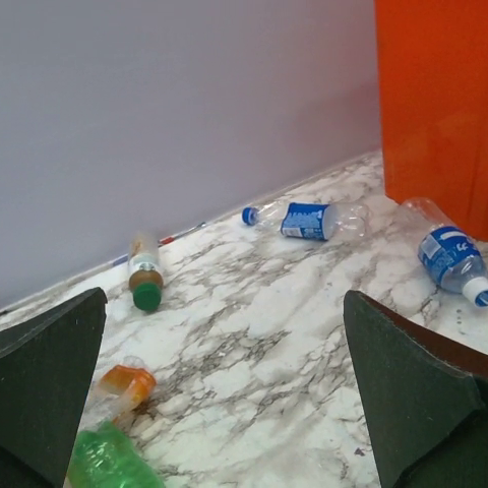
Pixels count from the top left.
> To shift the view from the green bottle at x=107, y=462 toward the white cap at x=479, y=290, should the camera pan left or right?
Right.
> If this photo is mirrored horizontally, which side of the green bottle at x=107, y=462 will the white cap at x=479, y=290 be on, right or left?
Left.
